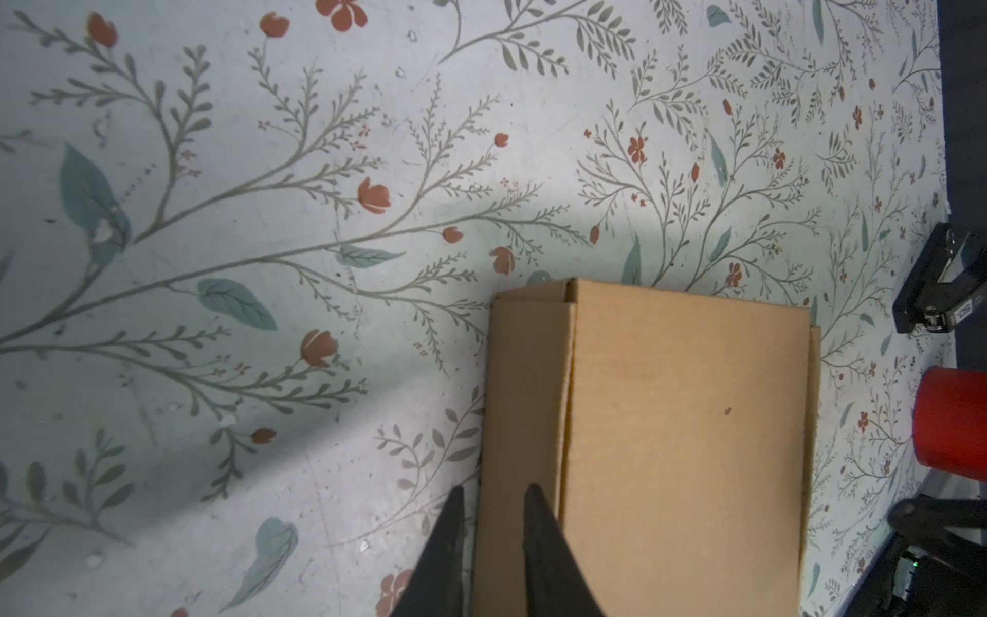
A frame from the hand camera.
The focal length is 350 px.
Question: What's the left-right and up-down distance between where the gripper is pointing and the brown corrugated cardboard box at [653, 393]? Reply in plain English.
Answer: 5.3 centimetres right and 1.3 centimetres up, then it's aligned.

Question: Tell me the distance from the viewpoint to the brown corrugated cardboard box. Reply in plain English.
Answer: The depth is 11.4 centimetres.

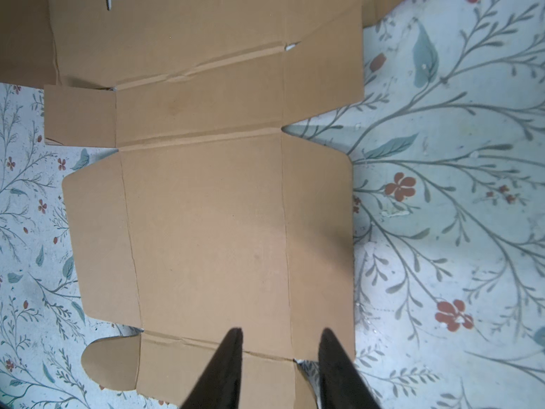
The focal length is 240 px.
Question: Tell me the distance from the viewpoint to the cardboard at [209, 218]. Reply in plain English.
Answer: The depth is 18.3 centimetres.

